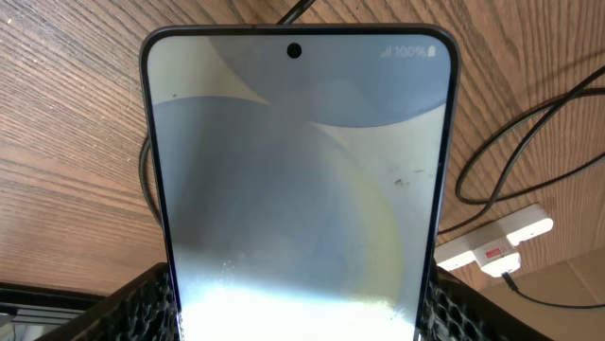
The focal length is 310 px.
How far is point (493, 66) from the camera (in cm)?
21.5
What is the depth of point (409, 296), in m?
0.09
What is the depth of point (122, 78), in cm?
17.0
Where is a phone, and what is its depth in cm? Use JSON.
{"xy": [301, 112], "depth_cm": 6.8}
